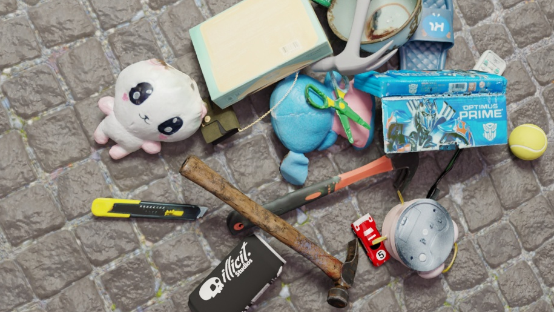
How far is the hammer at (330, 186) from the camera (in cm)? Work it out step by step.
Edge pixels: (228, 217), (417, 167)
True size across the line of sight ≈ 32.0 cm
Size in the image = √((417 - 228)² + (217 - 167)²) = 196 px
Focal length ≈ 560 px
Distance = focal length × true size / size in the image = 560 × 32.0 / 196 = 91.4 cm
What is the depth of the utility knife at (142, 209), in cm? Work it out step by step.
Edge pixels: (91, 207), (206, 211)
True size across the line of sight ≈ 17.9 cm
Size in the image = √((206 - 91)² + (211 - 207)²) = 115 px
Distance = focal length × true size / size in the image = 560 × 17.9 / 115 = 87.2 cm
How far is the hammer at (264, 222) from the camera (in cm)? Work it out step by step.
Edge pixels: (188, 156), (349, 296)
True size across the line of sight ≈ 32.5 cm
Size in the image = √((349 - 188)² + (296 - 156)²) = 213 px
Distance = focal length × true size / size in the image = 560 × 32.5 / 213 = 85.4 cm
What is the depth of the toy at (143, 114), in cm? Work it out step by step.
Edge pixels: (98, 107), (206, 107)
True size across the line of sight ≈ 16.5 cm
Size in the image = 206 - 98 = 108 px
Distance = focal length × true size / size in the image = 560 × 16.5 / 108 = 85.6 cm
